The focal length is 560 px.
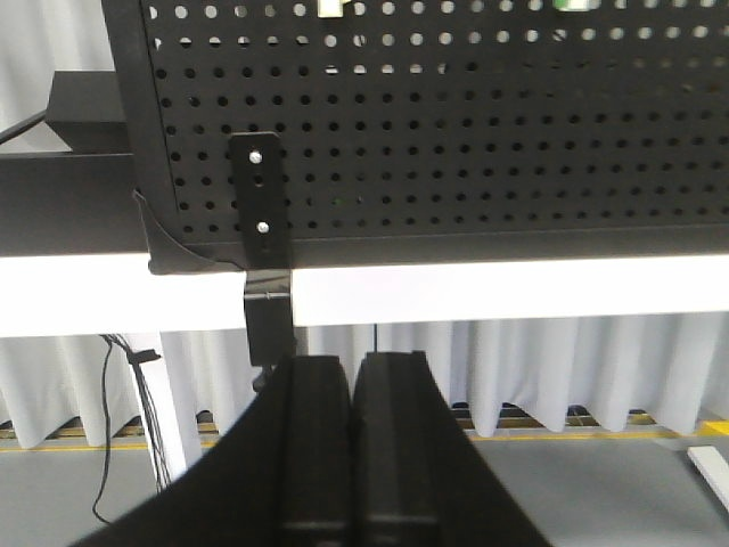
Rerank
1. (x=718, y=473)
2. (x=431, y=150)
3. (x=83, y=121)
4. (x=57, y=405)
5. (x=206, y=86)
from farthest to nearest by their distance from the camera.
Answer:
(x=57, y=405) → (x=718, y=473) → (x=83, y=121) → (x=431, y=150) → (x=206, y=86)

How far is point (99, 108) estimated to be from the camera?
38.1 centimetres

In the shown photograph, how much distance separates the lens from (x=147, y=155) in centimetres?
34.4

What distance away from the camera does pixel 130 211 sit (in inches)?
15.44

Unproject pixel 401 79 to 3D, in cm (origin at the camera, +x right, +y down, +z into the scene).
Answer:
(3.0, -10.2, 33.5)

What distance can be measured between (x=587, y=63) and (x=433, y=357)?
961mm

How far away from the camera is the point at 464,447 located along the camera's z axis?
0.083 metres

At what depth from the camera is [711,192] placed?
0.375 metres

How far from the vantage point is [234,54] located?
12.58 inches

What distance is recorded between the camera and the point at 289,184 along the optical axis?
14.17 inches

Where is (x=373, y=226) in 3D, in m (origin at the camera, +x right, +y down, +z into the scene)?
(0.014, -0.016, 0.376)

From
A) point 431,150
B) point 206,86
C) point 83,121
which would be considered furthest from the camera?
point 83,121

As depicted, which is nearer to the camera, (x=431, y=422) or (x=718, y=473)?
(x=431, y=422)

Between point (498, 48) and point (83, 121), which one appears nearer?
point (498, 48)

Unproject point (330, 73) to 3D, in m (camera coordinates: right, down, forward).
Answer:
(-0.012, -0.105, 0.334)

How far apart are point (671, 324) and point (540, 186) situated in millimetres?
1082

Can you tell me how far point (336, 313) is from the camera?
0.372 m

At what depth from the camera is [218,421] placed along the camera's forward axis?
1.320 meters

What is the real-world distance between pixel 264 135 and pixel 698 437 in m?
1.432

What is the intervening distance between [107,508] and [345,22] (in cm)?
119.7

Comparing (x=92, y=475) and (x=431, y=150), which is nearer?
(x=431, y=150)

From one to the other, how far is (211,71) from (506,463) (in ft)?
4.005
